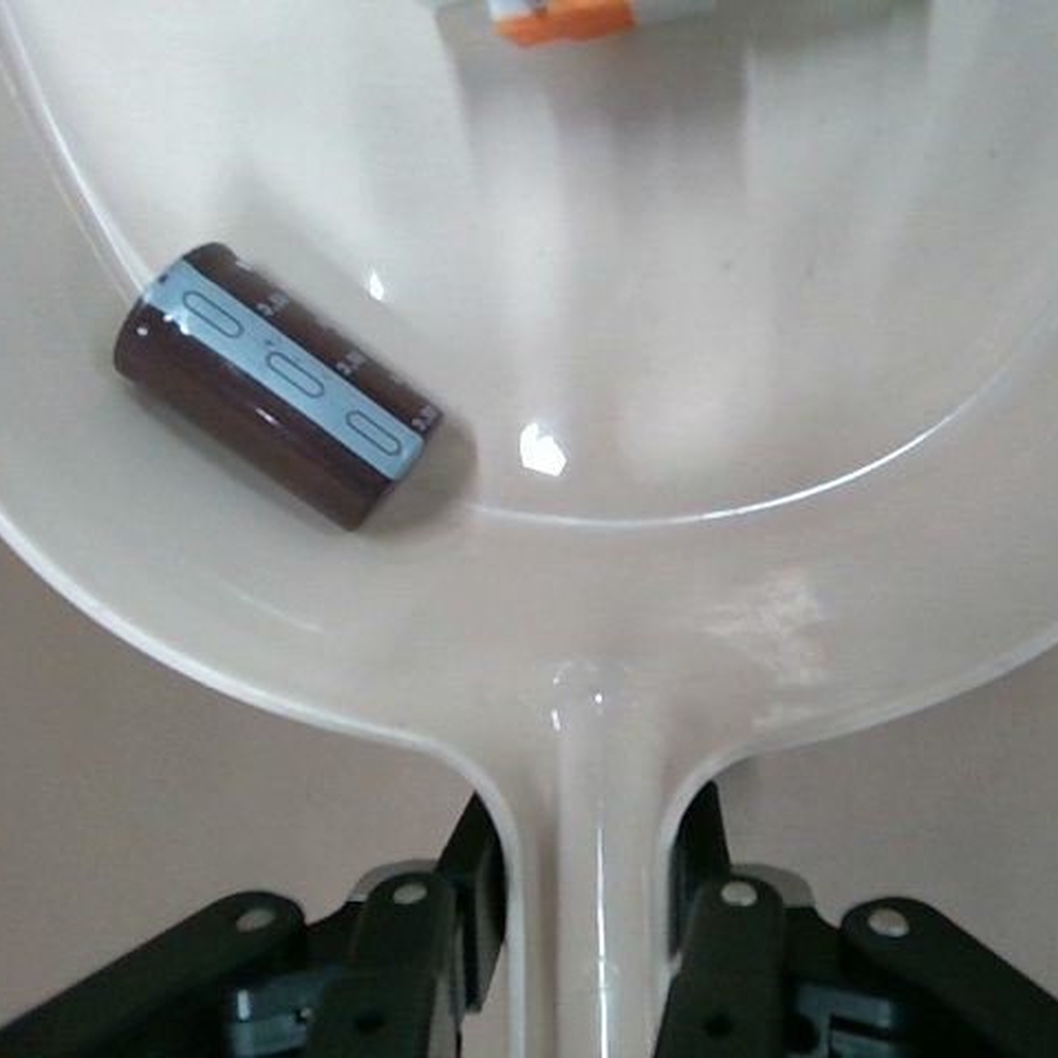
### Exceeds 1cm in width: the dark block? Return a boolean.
true

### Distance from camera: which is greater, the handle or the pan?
the pan

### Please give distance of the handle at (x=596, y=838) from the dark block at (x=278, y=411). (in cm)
9.9cm

